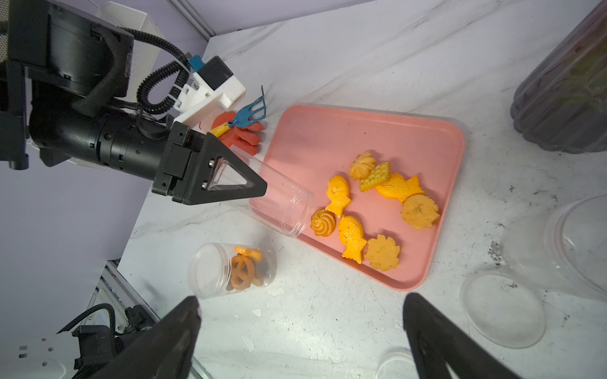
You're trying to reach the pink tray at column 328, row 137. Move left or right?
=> right
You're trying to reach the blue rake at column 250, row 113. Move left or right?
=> left
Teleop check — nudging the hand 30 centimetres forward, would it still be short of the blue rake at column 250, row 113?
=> yep
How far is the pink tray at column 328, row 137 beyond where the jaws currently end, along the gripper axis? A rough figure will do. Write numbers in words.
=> thirty-one centimetres
